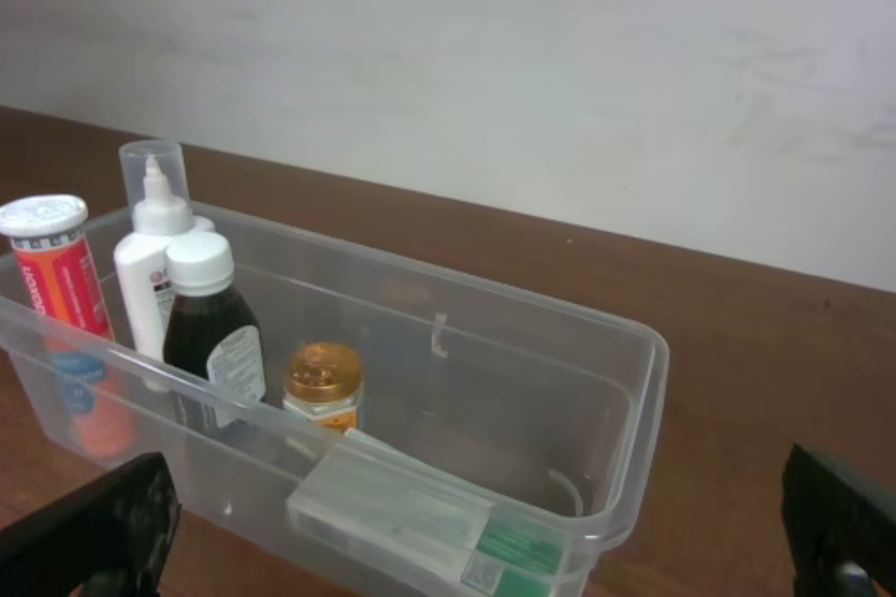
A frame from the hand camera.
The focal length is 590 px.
Q: lateral offset of the gold lid at column 322, row 382 from the end effector's fingertips.
(A) 0.073 metres to the left (B) 0.073 metres to the right
A
Along the tool's pointing axis, how far past the tip is the gold lid at column 322, row 382?
(A) 0.186 metres (B) 0.364 metres
A
Relative to my fingertips, how far to the side is the white cap at column 40, row 216?
(A) 0.182 metres to the left (B) 0.182 metres to the right
A
How far does the hand need to go straight ahead to be even with the white cap at column 40, row 216?
(A) 0.067 metres (B) 0.259 metres (C) 0.105 metres (D) 0.165 metres
D
